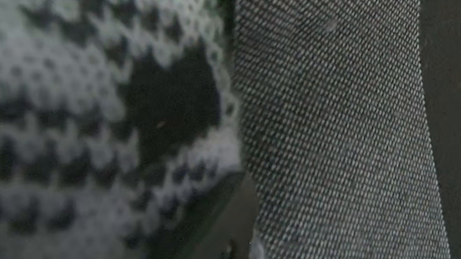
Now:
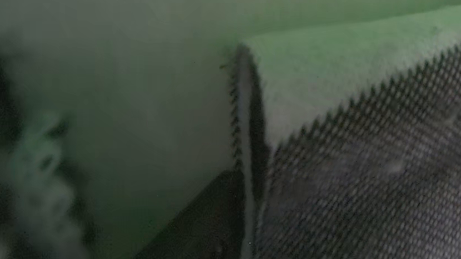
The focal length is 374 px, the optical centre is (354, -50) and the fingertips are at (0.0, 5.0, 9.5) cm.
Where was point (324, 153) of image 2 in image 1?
[276, 5]
